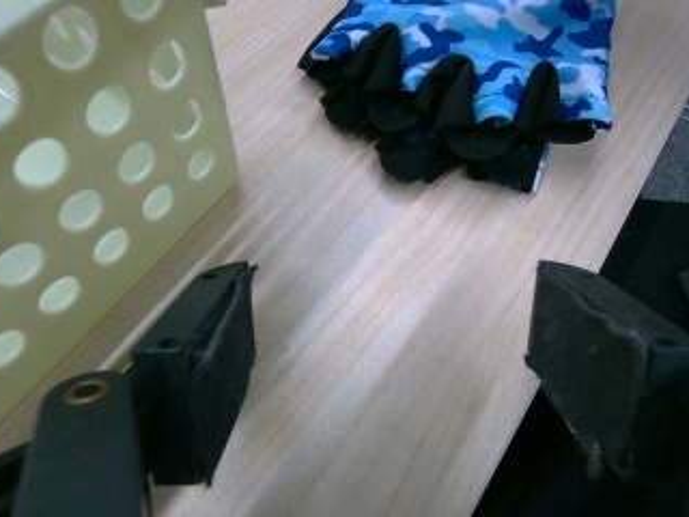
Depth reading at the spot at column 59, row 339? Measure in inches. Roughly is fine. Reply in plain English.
It's about 4 inches away.
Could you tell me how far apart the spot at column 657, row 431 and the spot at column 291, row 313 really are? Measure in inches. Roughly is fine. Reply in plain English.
About 3 inches apart.
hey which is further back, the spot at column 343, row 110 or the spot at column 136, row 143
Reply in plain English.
The spot at column 343, row 110 is further.
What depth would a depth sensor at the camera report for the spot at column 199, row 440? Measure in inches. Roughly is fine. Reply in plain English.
That's 3 inches.
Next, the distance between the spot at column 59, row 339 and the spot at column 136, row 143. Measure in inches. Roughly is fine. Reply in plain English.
Straight line: 2 inches.
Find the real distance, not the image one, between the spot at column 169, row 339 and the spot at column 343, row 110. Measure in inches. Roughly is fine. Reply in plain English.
The distance is about 4 inches.
